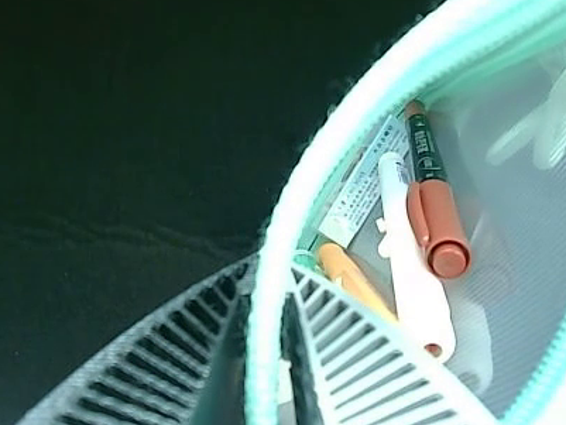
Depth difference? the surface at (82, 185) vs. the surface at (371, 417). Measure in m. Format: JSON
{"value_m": 0.206}
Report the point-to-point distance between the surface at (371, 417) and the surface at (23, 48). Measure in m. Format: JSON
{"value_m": 0.273}
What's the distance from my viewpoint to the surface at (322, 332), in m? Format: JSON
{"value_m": 0.110}
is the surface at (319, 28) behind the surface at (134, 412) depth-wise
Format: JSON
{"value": true}
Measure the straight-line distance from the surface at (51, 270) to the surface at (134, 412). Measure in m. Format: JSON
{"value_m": 0.223}
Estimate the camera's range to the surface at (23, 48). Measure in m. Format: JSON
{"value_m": 0.304}
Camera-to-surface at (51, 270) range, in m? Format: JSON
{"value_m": 0.301}
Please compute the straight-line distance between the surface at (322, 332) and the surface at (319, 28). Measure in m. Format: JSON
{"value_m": 0.189}
